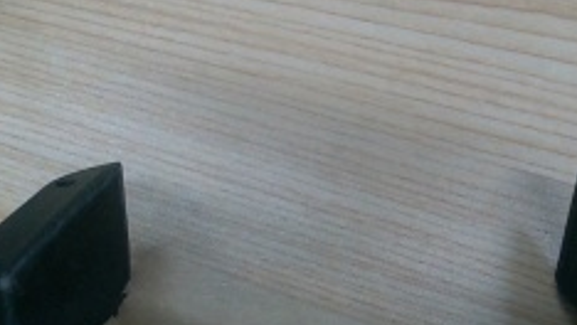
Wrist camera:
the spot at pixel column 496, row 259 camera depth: 10.1 centimeters
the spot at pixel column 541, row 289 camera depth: 9.8 centimeters
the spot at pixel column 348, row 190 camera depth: 10.8 centimeters
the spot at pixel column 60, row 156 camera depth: 11.3 centimeters
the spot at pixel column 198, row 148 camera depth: 11.4 centimeters
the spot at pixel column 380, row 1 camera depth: 13.3 centimeters
